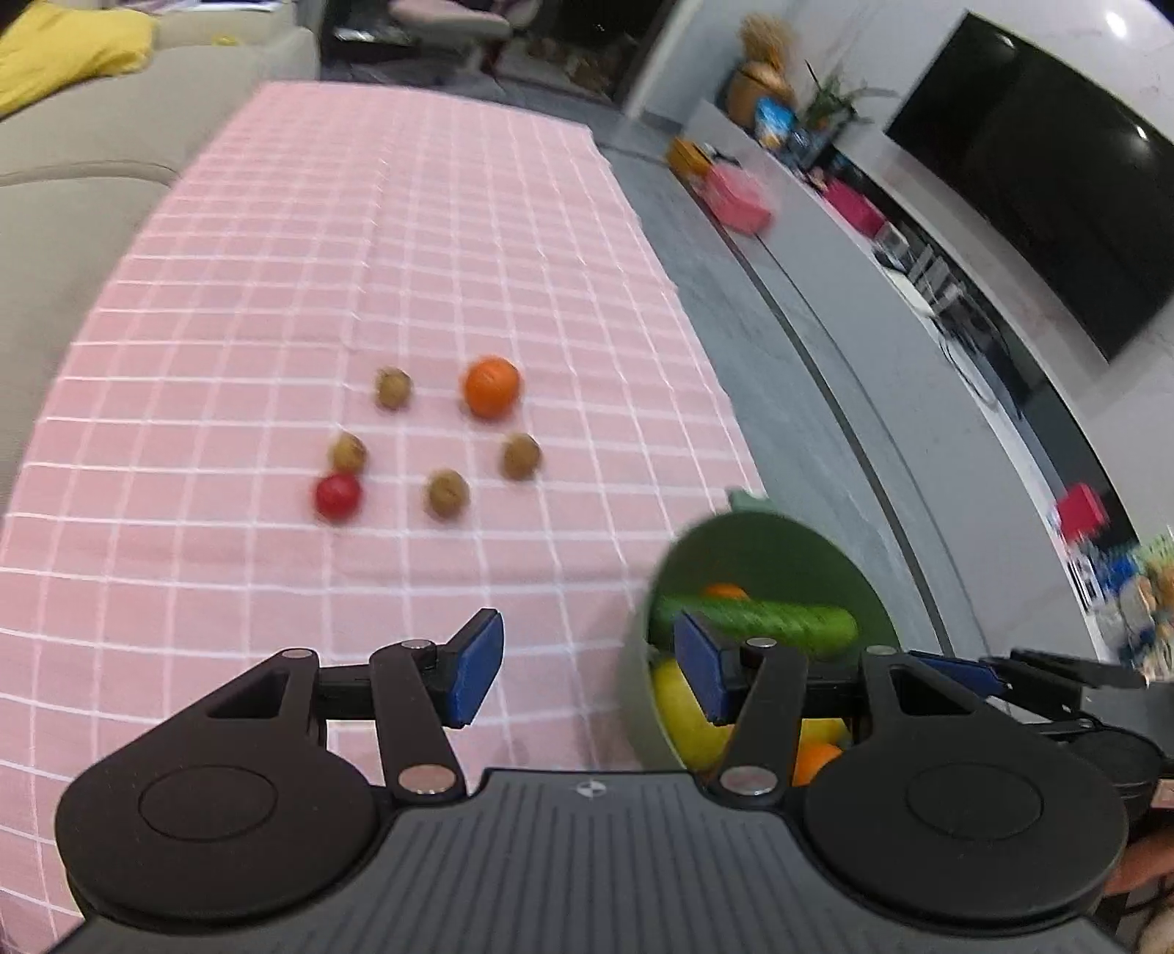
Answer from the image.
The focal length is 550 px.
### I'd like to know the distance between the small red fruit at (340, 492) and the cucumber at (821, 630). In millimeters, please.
292 mm

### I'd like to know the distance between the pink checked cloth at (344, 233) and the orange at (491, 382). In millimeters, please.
257 mm

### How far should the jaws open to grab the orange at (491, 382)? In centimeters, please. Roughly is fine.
4 cm

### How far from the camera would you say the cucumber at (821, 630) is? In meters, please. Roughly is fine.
0.30 m

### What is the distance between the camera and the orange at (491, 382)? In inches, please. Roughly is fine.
14 in

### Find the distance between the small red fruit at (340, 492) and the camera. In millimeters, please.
289 mm

